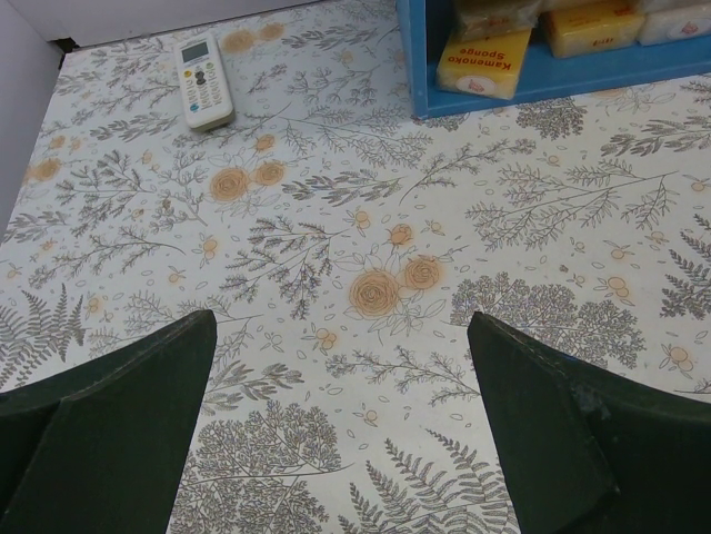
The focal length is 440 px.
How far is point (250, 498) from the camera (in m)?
0.300
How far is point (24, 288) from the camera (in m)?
0.410
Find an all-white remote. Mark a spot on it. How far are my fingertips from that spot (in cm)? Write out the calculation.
Where the fingertips would meet: at (342, 323), depth ≈ 14.9 cm
All-white remote: at (208, 108), depth ≈ 43.3 cm
Forward = object depth - fingertip depth = 43.3 - 14.9 = 28.4 cm
Right of the fingertips ≈ -13.7 cm
Down from the fingertips ≈ -18.0 cm
Straight-line distance = sqrt(forward^2 + right^2 + down^2) = sqrt(28.4^2 + (-13.7)^2 + (-18.0)^2) = 36.3 cm
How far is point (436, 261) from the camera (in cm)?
34.8
